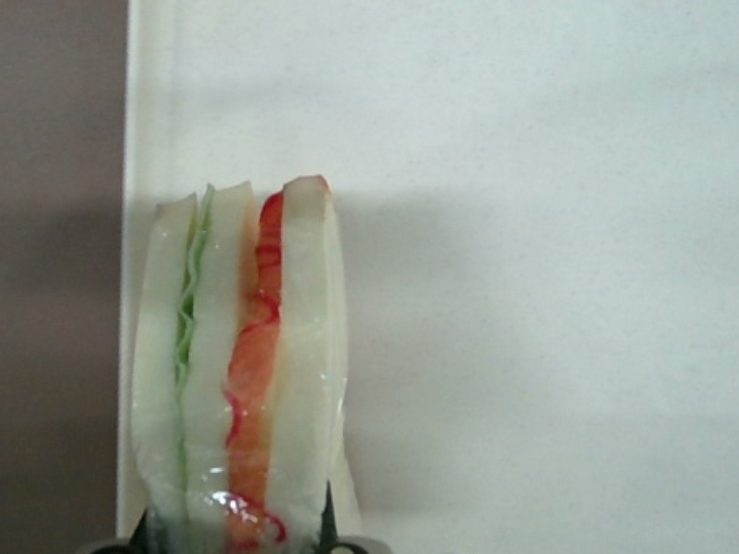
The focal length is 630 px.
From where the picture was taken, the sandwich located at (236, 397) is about 13.3cm away.
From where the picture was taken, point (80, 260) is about 21.2cm away.
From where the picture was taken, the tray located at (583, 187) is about 20.3cm away.
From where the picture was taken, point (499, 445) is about 22.2cm away.
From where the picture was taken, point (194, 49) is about 19.4cm away.
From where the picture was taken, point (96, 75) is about 19.9cm away.
